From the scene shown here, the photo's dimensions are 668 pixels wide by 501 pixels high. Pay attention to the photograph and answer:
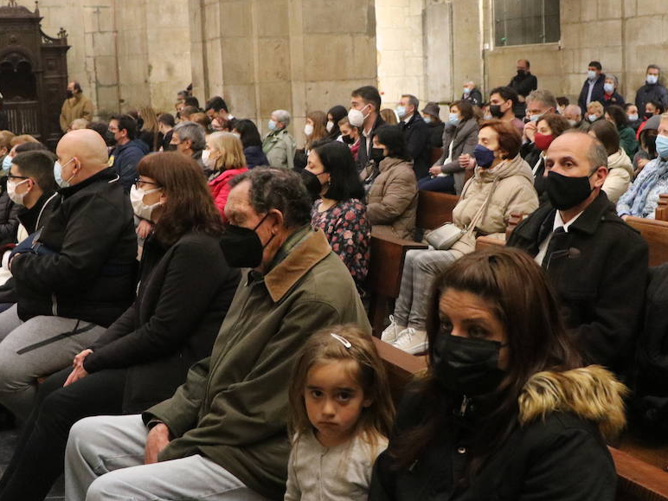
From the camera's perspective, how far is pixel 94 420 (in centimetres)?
352

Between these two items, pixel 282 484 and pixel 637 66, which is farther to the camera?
pixel 637 66

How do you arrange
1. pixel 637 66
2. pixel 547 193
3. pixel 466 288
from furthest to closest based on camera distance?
1. pixel 637 66
2. pixel 547 193
3. pixel 466 288

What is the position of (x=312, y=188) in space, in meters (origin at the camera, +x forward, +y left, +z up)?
(5.48, 0.11, 0.33)

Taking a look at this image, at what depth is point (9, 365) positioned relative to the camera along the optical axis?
449 centimetres

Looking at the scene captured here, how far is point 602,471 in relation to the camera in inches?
80.6

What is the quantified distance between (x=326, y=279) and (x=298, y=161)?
6929 mm

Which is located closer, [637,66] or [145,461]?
[145,461]

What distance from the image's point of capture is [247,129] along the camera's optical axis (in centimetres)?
932

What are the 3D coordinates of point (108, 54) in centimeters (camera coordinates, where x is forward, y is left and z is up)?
(2148, 466, 407)

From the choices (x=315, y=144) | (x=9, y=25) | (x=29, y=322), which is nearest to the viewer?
(x=29, y=322)

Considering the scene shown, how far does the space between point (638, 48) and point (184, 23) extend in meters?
8.83

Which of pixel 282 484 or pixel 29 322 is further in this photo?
pixel 29 322

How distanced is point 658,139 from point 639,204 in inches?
16.4

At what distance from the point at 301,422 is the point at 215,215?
4.96 feet

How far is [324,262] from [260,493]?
0.73 meters

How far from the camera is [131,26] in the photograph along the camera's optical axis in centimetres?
2070

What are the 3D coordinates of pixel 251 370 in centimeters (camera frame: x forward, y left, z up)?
(318, 25, -37)

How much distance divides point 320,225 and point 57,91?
1658 cm

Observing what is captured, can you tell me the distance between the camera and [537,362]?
2.18 m

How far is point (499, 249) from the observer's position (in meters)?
2.24

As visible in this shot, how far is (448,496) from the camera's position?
2177mm

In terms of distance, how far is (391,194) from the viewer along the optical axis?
6394mm
